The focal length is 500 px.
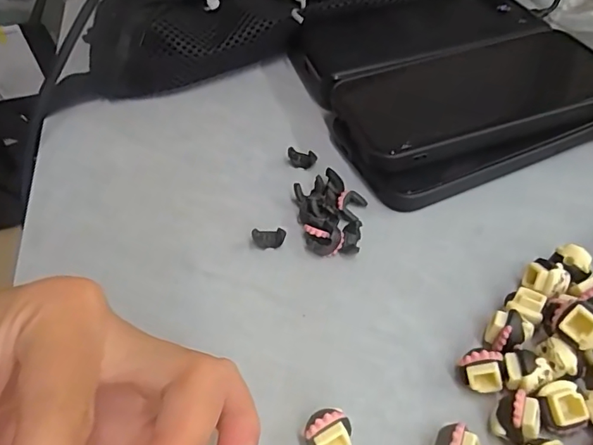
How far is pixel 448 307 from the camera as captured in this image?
206 millimetres

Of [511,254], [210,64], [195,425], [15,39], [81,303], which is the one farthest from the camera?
[15,39]

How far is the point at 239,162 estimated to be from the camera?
0.28 meters

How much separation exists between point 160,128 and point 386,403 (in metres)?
0.22

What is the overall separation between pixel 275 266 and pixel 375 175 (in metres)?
0.07

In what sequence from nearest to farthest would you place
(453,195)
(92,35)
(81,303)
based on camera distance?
1. (81,303)
2. (453,195)
3. (92,35)

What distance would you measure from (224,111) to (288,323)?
0.549ft

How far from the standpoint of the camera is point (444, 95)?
1.078 ft

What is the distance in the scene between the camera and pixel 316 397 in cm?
18.5

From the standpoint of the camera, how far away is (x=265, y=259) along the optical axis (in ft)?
0.77

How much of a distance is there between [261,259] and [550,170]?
16.2cm

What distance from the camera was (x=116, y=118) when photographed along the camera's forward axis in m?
0.32

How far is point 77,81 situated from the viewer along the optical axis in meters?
0.34

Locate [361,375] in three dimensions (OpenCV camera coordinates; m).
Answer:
(0.025, 0.059, 0.189)

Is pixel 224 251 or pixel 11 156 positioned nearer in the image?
pixel 224 251

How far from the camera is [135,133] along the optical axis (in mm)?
312

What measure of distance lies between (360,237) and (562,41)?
18.8 cm

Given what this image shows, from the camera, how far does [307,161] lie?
273 millimetres

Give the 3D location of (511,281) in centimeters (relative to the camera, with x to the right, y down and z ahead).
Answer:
(9.3, 2.5, 20.9)

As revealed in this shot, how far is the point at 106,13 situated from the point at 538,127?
302 mm

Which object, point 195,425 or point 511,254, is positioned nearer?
point 195,425

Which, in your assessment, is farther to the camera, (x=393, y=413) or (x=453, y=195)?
(x=453, y=195)

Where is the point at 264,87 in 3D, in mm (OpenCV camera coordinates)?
(-22, -92, 338)
